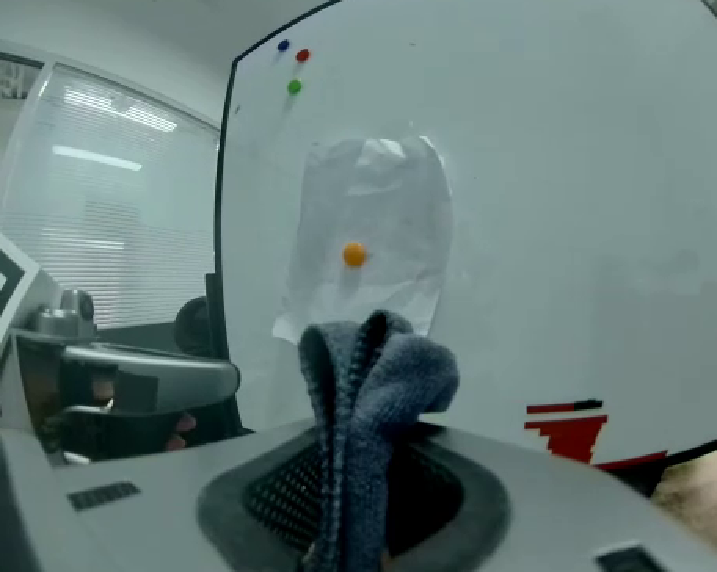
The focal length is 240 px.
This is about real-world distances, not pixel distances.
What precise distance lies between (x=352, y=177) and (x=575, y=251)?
27.5 centimetres

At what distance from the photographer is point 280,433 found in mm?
79

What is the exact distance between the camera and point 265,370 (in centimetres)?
36.4

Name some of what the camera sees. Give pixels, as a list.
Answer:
- whiteboard (600, 185)
- grey-blue cloth (371, 372)

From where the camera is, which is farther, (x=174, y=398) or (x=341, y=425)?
(x=174, y=398)

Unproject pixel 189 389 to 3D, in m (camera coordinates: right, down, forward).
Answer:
(-0.098, 0.058, 0.111)

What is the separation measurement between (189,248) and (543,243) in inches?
65.48

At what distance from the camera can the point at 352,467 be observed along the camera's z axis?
64 millimetres

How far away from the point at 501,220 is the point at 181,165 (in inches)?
70.43

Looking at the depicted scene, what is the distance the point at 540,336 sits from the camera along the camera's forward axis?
213mm

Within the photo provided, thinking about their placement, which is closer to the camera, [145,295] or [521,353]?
[521,353]

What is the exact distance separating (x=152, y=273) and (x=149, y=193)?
471 millimetres

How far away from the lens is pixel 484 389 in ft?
0.77

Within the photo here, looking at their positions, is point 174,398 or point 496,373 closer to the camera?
point 174,398

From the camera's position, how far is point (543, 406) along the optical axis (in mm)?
207

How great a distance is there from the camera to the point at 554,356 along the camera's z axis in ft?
0.68

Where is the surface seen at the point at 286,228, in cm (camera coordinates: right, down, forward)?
(-11.0, -9.0, 35.0)

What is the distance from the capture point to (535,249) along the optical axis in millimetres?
218
